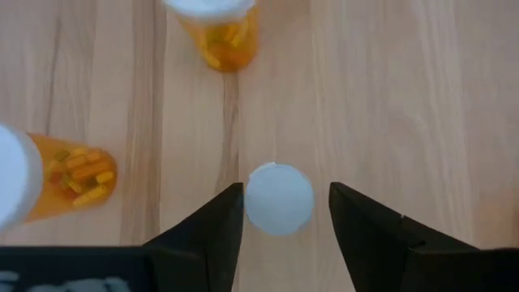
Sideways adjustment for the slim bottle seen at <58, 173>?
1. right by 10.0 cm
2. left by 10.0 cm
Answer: 2.
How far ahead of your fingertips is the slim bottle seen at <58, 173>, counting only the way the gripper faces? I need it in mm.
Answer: 7 mm
